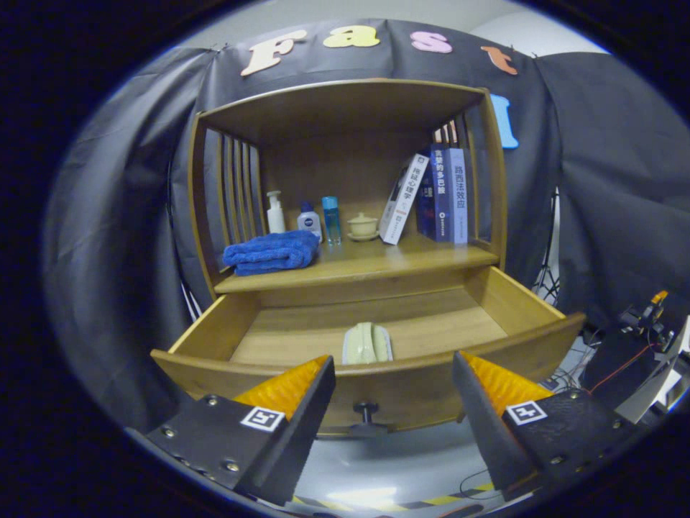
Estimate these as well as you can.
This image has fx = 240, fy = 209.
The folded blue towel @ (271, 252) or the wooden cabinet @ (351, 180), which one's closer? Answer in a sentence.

Comparing the wooden cabinet @ (351, 180) and the folded blue towel @ (271, 252), the smaller distance from the camera belongs to the folded blue towel.

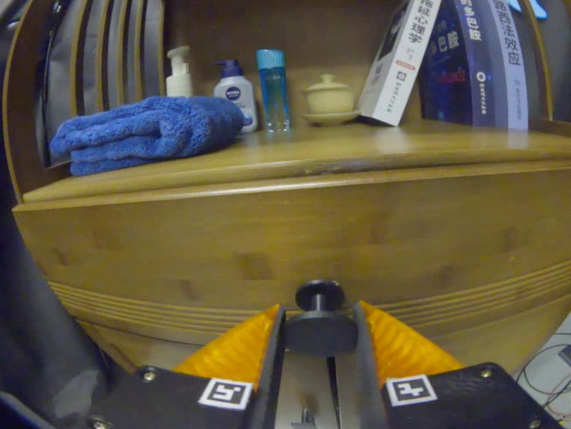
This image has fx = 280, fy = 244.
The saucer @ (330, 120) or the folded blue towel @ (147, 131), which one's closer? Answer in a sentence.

Comparing the folded blue towel @ (147, 131) and the saucer @ (330, 120), the smaller distance from the camera belongs to the folded blue towel.

